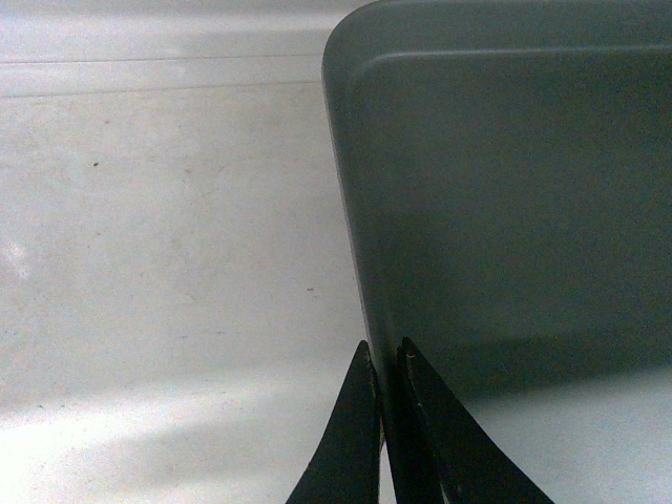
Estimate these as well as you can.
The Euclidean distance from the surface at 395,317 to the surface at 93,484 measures 132 mm.
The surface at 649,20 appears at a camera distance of 161 mm.
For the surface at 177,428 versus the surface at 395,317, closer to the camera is the surface at 395,317.
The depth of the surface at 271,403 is 178 mm.
